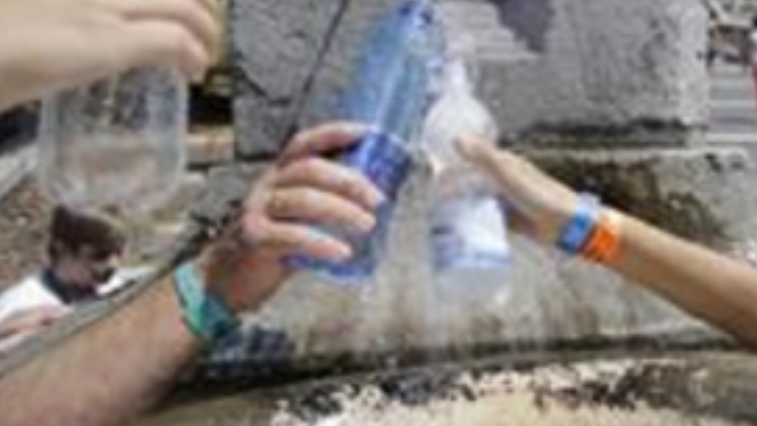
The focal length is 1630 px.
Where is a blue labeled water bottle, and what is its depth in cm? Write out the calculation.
Pixel: (388, 121)
Edges: (349, 279), (416, 1)
Size in pixels = sqrt((416 - 349)**2 + (279 - 1)**2) = 286 px
Real size ~ 25.3 cm
Depth = focal length * real size / size in pixels = 1630 * 25.3 / 286 = 144.2 cm
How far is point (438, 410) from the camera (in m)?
1.36
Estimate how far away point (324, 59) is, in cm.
189.5
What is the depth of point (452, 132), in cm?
161.9
